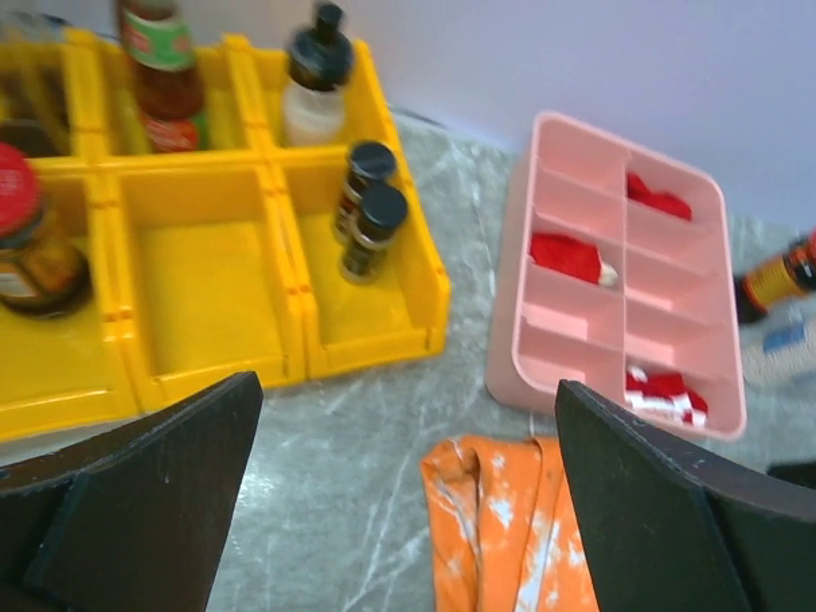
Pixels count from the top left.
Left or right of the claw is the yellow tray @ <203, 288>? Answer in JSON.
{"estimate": "left"}

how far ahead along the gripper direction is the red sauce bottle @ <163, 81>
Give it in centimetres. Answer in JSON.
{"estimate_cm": 29.0}

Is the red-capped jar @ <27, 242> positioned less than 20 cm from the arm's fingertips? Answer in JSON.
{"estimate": false}

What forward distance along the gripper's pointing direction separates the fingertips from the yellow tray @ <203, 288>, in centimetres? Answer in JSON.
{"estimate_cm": 22.8}

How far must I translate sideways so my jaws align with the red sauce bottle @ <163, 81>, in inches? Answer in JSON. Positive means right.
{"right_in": -7.4}

